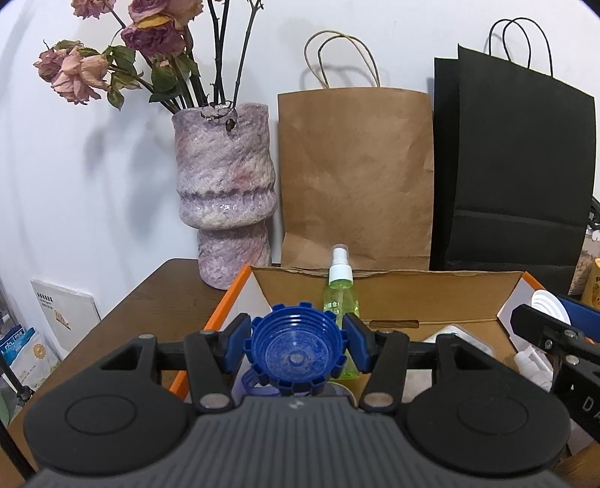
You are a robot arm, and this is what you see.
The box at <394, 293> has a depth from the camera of 28.5 centimetres.
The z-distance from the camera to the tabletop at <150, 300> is 34.9 centimetres.
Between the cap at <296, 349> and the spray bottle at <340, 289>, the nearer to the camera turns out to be the cap.
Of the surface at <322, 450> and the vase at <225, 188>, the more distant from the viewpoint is the vase at <225, 188>.
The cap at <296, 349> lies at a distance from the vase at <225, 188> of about 22.3 centimetres.
